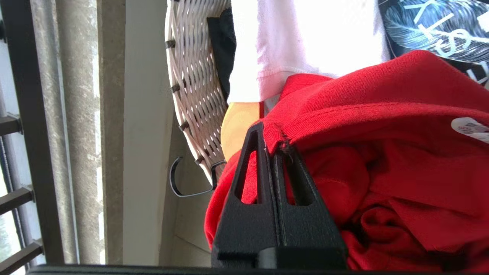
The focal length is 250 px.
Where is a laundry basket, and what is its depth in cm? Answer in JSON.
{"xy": [201, 106], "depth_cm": 26.7}
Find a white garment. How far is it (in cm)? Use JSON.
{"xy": [310, 36], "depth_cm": 20.0}
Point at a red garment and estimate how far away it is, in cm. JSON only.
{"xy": [398, 168], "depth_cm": 14.7}
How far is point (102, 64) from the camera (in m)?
0.35
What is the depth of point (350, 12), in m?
0.17
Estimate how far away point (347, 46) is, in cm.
18.2
